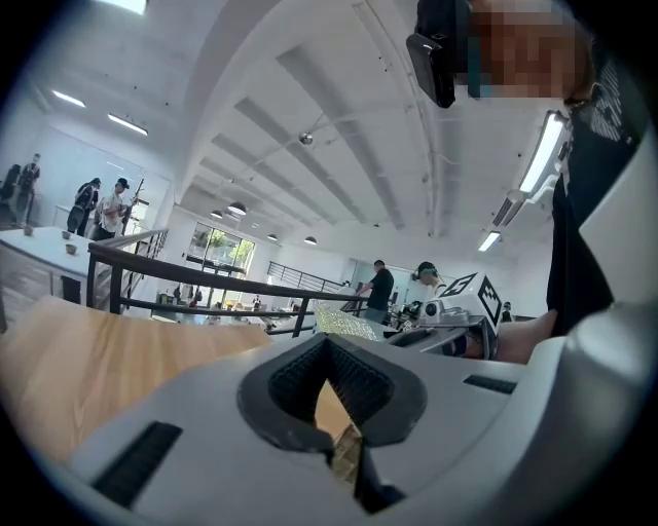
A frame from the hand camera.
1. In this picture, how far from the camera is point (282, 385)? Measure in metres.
0.06 meters
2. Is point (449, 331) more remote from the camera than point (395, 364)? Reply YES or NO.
YES
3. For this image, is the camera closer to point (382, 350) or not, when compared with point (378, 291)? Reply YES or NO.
YES
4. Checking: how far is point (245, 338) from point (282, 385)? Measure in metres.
0.89 meters
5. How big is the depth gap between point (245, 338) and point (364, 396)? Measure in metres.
0.68 meters
